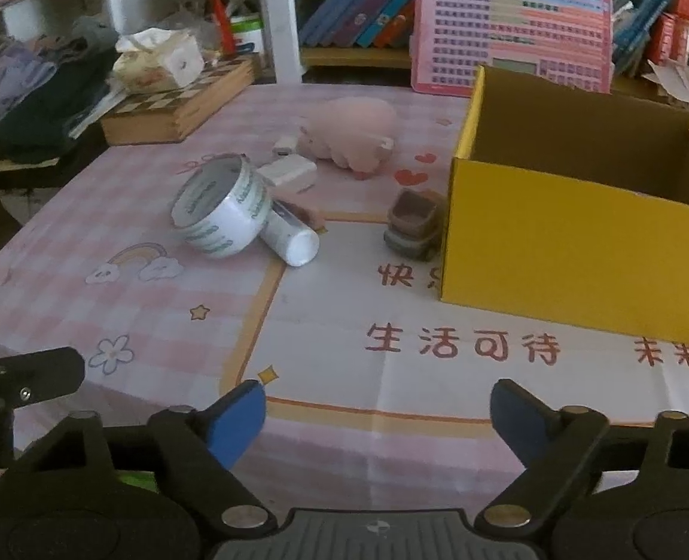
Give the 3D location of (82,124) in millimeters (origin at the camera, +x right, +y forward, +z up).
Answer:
(-414, 583, 242)

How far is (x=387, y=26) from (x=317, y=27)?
5.08 inches

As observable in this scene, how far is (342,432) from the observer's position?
25.3cm

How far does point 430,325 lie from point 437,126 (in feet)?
1.107

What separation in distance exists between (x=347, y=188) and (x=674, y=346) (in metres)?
0.335

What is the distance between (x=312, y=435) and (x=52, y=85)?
731 mm

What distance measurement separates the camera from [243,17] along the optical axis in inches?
28.53

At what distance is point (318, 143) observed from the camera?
0.466m

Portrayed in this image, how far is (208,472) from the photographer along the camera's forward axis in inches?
2.61

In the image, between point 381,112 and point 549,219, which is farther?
point 381,112

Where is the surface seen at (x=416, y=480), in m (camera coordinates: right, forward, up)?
(0.041, 0.242, -0.118)

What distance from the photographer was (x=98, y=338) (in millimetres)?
316

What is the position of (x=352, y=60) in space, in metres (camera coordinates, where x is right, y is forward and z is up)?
(0.009, 0.688, 0.369)

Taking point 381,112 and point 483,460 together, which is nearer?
point 483,460

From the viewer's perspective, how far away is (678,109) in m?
0.328

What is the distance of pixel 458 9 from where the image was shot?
0.581 meters

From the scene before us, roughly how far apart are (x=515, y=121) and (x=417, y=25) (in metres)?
0.317

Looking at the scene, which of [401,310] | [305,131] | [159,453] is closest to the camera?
[159,453]

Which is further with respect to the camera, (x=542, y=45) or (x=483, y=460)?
(x=542, y=45)

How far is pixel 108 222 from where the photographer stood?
1.442 feet

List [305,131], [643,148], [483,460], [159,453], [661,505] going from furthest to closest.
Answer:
1. [305,131]
2. [643,148]
3. [483,460]
4. [159,453]
5. [661,505]

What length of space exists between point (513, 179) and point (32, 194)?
0.758 m

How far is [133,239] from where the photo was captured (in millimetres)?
411
